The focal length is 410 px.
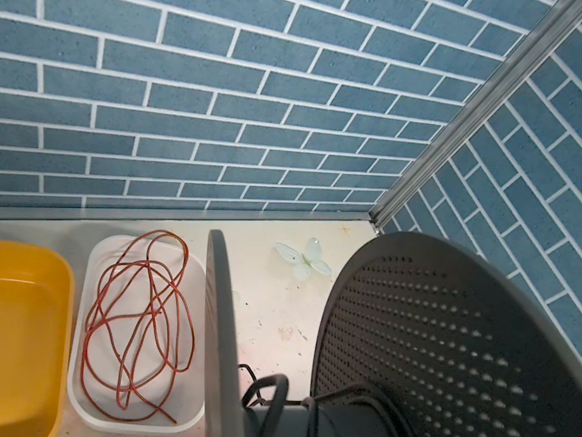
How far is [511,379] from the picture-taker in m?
0.092

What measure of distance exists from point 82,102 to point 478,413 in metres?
0.539

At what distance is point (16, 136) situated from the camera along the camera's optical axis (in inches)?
19.61

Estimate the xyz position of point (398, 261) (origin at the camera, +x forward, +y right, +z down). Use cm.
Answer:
(14.0, 3.3, 1.5)

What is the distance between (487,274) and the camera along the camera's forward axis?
10.2 cm

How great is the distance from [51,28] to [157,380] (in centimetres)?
39.9

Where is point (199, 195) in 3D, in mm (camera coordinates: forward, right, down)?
(720, -168, -34)

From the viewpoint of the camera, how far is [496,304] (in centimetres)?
9.9

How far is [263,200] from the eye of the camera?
806 mm

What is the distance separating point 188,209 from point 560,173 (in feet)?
1.964

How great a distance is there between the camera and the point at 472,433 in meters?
0.101

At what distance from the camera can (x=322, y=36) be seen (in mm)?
585

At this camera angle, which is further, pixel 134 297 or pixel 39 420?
pixel 134 297

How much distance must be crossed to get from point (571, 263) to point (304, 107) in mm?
467

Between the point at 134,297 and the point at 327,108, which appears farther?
the point at 327,108

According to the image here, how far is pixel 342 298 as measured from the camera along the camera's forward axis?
182 mm

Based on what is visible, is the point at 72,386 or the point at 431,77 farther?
the point at 431,77
